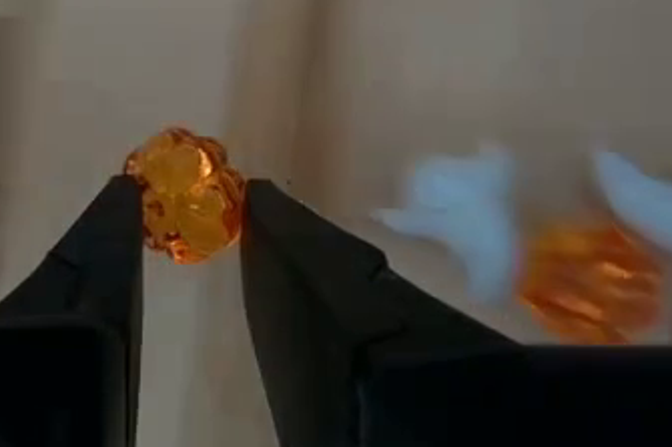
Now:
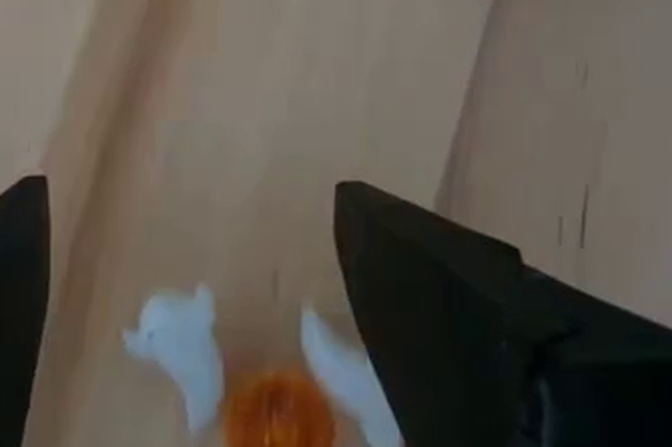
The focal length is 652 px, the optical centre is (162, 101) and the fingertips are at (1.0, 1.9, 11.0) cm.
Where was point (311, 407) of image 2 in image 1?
[627, 260]
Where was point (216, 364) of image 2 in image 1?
[508, 229]
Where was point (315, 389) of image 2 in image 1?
[630, 239]
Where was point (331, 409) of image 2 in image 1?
[655, 257]
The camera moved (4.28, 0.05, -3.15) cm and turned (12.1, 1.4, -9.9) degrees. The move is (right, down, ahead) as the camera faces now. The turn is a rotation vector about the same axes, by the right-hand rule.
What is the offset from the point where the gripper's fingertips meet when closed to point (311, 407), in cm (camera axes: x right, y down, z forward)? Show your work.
In image 1: (627, 260)
Lens distortion: small
Corrected for the turn = (627, 260) rotated by (-12.1, -1.4, 9.9) degrees = (596, 497)
Parallax in x = 596 - 311 = 285 px
Pixels from centre = 596 - 162 = 434 px
Depth = (focal length * move right - pixels from centre * move ahead) / parallax = (652 * 4.28 - 434 * (-3.15)) / 285 = (2790.56 - (-1367.1)) / 285 = 4157.66 / 285 = 14.6 cm
Right of the camera = (x - centre x) * depth / focal length = (311 - 162) * 14.6 / 652 = 3.3 cm
Down from the camera = (y - centre y) * depth / focal length = (407 - 101) * 14.6 / 652 = 6.9 cm
Offset = (right, down, depth) - fingertips = (3.3, 6.9, 14.6) - (1.0, 1.9, 11.0) = (2.3, 5.0, 3.6) cm
If I closed now, would that point be between the fingertips? no
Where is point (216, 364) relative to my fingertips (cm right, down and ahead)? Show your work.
In image 1: (508, 229)
Lens distortion: small
Corrected for the turn = (508, 229) rotated by (-12.1, -1.4, 9.9) degrees = (473, 439)
Parallax in x = 473 - 216 = 257 px
Pixels from centre = 473 - 162 = 311 px
Depth = (focal length * move right - pixels from centre * move ahead) / parallax = (652 * 4.28 - 311 * (-3.15)) / 257 = (2790.56 - (-979.65)) / 257 = 3770.21 / 257 = 14.7 cm
Right of the camera = (x - centre x) * depth / focal length = (216 - 162) * 14.7 / 652 = 1.2 cm
Down from the camera = (y - centre y) * depth / focal length = (364 - 101) * 14.7 / 652 = 5.9 cm
Offset = (right, down, depth) - fingertips = (1.2, 5.9, 14.7) - (1.0, 1.9, 11.0) = (0.2, 4.0, 3.7) cm
If I closed now, would that point be between the fingertips? no
